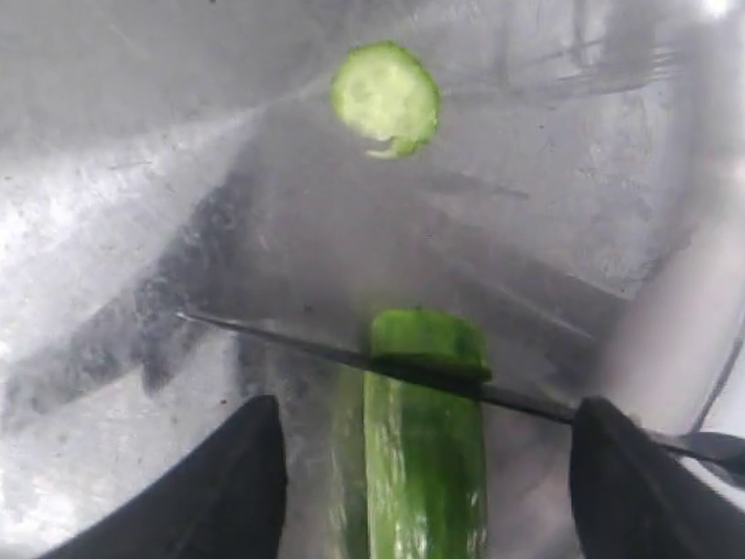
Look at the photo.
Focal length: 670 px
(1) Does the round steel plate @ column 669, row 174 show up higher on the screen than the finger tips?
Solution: Yes.
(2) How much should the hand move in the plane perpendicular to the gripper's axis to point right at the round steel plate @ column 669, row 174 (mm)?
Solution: Just 64 mm right and 32 mm up.
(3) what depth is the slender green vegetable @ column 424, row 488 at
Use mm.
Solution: 119 mm from the camera.
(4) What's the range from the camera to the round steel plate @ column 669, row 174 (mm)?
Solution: 180 mm or so.
